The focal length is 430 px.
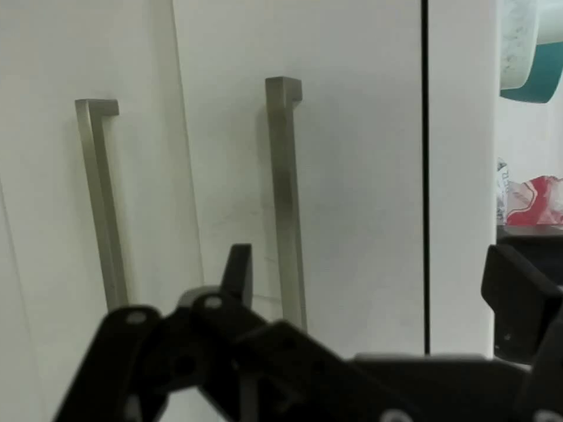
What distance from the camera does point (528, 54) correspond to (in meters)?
0.262

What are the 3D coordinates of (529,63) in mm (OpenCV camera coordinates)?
(154, -92, 267)

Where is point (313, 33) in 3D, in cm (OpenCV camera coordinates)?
(2.0, -11.2, 27.1)

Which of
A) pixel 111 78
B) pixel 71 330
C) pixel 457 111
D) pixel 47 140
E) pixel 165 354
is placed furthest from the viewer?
pixel 71 330

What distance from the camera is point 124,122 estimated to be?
1.147 feet

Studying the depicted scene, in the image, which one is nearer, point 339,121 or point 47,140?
point 339,121

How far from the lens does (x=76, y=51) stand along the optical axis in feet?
1.168

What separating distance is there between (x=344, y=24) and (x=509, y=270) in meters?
0.185

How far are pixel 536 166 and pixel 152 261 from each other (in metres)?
0.759

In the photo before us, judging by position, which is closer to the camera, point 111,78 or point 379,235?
point 379,235

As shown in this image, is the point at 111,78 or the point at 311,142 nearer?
the point at 311,142

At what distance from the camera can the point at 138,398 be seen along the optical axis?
89 millimetres

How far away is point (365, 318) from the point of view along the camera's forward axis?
0.296 metres

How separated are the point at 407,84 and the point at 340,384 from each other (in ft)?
0.709

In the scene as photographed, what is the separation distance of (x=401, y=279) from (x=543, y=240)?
0.526 feet

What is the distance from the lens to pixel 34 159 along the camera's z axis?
40.1 cm

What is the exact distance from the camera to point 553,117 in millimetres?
793

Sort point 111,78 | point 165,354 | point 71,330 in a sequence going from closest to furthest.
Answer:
point 165,354 → point 111,78 → point 71,330

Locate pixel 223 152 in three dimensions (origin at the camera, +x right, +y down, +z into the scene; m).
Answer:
(-0.041, -0.042, 0.304)

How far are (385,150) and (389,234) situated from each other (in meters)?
0.054

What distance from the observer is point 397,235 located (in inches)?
10.83

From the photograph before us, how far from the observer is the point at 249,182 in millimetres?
301

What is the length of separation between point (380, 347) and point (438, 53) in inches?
7.63
